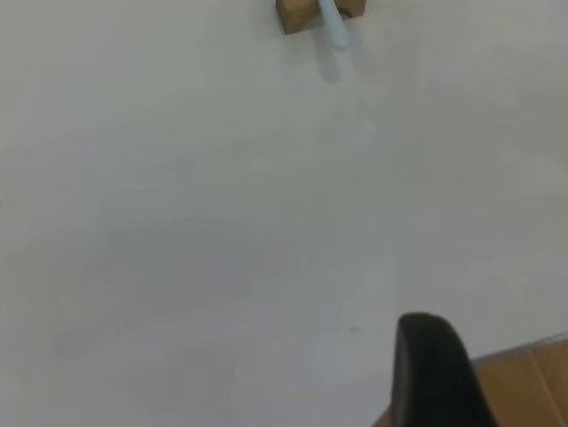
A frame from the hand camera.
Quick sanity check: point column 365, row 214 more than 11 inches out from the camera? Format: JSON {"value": true}
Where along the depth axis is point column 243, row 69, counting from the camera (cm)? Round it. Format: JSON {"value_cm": 56}
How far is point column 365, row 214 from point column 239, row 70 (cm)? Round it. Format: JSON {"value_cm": 14}
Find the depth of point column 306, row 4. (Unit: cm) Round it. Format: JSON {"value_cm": 55}
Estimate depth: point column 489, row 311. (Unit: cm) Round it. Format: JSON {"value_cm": 49}
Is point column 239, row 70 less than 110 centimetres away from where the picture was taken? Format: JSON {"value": true}
